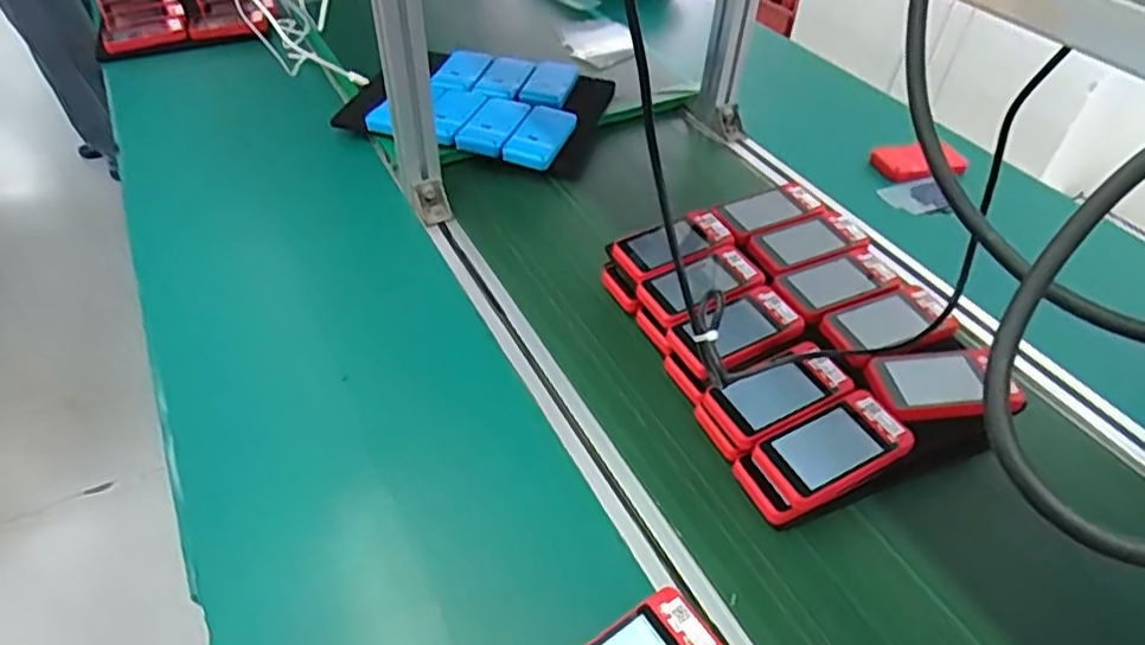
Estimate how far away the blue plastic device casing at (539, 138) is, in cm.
92.4
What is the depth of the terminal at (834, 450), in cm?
56.5
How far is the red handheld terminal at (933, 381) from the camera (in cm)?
61.1
